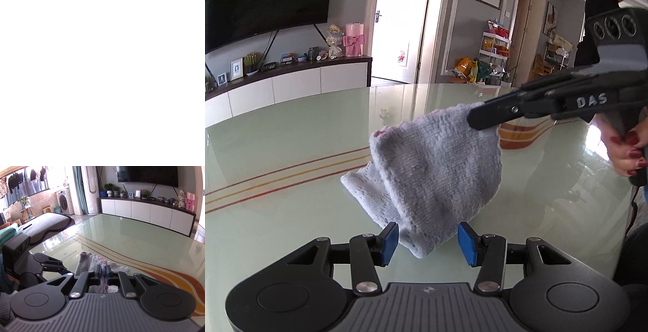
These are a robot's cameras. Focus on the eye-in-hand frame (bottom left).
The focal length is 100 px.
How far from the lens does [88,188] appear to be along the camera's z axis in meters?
1.95

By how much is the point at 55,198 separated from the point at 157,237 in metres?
3.72

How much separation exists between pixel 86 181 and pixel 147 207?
1.52m

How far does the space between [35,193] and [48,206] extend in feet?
2.51

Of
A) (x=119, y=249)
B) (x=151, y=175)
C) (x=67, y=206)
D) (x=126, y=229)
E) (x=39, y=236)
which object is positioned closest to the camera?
(x=119, y=249)

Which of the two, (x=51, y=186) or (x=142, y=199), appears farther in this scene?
(x=51, y=186)

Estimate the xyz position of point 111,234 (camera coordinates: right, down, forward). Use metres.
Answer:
(0.041, -0.056, 0.457)

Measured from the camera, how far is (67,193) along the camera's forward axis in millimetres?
2284

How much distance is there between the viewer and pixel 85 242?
43.1cm

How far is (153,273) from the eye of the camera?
0.25 meters

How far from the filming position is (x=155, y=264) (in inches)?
10.73

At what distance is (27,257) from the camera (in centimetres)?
18.0

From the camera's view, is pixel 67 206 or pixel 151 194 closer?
pixel 151 194

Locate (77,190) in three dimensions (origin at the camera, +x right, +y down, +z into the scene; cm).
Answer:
(-66.6, -144.4, 204.8)

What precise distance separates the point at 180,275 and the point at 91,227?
0.50 m

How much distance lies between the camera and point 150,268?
0.27 meters

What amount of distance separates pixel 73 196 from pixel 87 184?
59.7 cm

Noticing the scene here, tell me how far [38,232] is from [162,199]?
2002 millimetres

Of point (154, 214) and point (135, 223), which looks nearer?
point (135, 223)

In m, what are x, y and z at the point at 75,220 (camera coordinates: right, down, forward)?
(-0.677, -0.622, 2.179)

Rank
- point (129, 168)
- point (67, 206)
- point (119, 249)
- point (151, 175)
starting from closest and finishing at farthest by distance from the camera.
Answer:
1. point (119, 249)
2. point (151, 175)
3. point (129, 168)
4. point (67, 206)

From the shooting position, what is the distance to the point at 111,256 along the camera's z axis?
0.33 metres

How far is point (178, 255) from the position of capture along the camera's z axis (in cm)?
28.4
